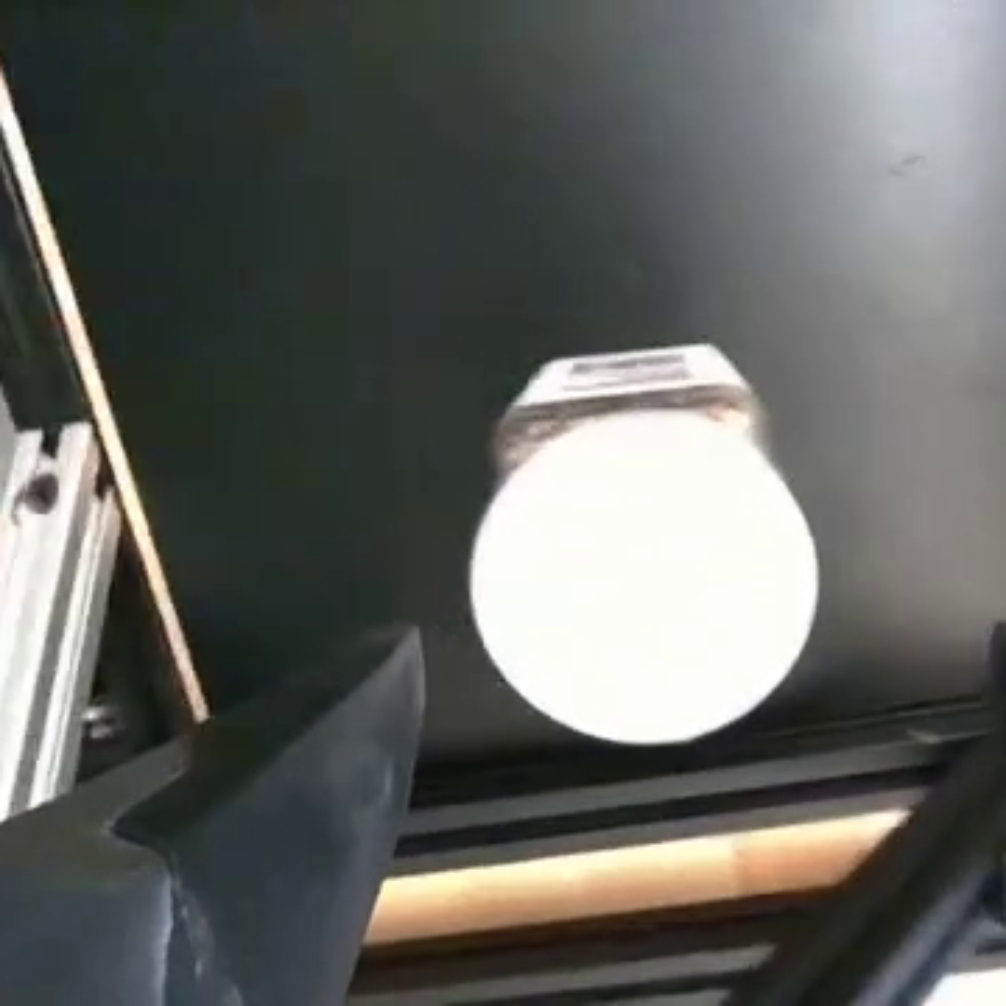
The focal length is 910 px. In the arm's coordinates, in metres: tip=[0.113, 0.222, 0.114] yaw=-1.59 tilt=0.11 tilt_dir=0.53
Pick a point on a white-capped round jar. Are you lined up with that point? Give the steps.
White-capped round jar: pixel (646, 571)
Going straight down, the gripper lands at: (712, 603)
Error right in the image ~ -0.009 m
Error up in the image ~ 0.005 m
Image right, in the arm's axes = (cos(yaw), sin(yaw)) = (cos(-1.59), sin(-1.59)) = (-0.019, -1.000)
Image up, in the arm's axes = (-sin(yaw), cos(yaw)) = (1.000, -0.019)
Move = error right * image right + error up * image up = -0.009 * (-0.019, -1.000) + 0.005 * (1.000, -0.019) = (0.005, 0.009) m
Target = tip + move = (0.113, 0.222) + (0.005, 0.009) = (0.118, 0.231) m
Length of the move = sqrt(0.005**2 + 0.009**2) = 0.010 m
Lined up (within 0.02 m)? 0.010 < 0.02, so yes
